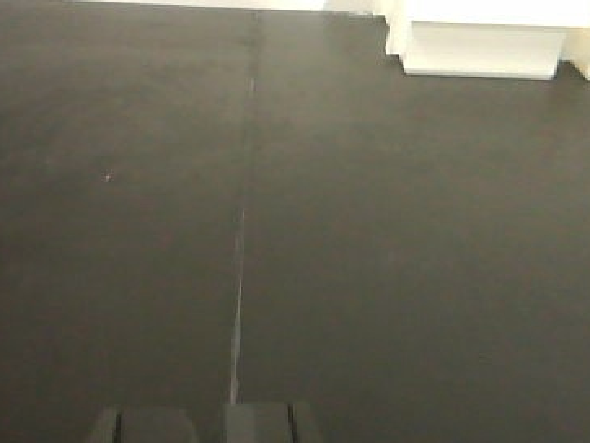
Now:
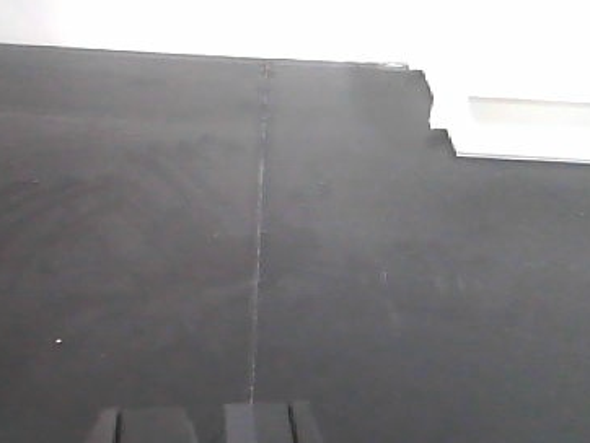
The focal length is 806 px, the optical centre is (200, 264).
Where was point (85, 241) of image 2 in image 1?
[118, 125]
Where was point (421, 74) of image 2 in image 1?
[382, 17]
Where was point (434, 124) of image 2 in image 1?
[389, 50]
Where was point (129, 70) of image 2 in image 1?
[144, 17]
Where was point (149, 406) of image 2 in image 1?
[170, 212]
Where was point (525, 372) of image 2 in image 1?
[435, 195]
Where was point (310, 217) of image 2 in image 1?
[288, 110]
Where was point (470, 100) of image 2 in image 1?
[414, 25]
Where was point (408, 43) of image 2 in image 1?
out of view
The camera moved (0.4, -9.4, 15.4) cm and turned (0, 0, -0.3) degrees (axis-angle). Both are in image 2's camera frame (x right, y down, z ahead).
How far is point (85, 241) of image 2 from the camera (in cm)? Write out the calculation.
Same point in image 1: (118, 125)
Lens distortion: small
Without the rotation = (118, 125) rotated by (0, 0, 0.3) degrees = (119, 125)
Parallax in y = 125 - 241 = -116 px
Pixels from centre = 125 - 264 = -139 px
Depth = (focal length · move down - pixels from centre · move ahead) / parallax = (806 · (-9.4) - (-139) · 15.4) / (-116) = (-7576.4 - (-2140.6)) / (-116) = -5435.8 / (-116) = 46.9 cm
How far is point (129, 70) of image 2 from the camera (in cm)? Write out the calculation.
Same point in image 1: (144, 17)
Lens distortion: small
Without the rotation = (144, 17) rotated by (0, 0, 0.3) degrees = (145, 17)
Parallax in y = 17 - 70 = -53 px
Pixels from centre = 17 - 264 = -247 px
Depth = (focal length · move down - pixels from centre · move ahead) / parallax = (806 · (-9.4) - (-247) · 15.4) / (-53) = (-7576.4 - (-3803.8)) / (-53) = -3772.6 / (-53) = 71.2 cm
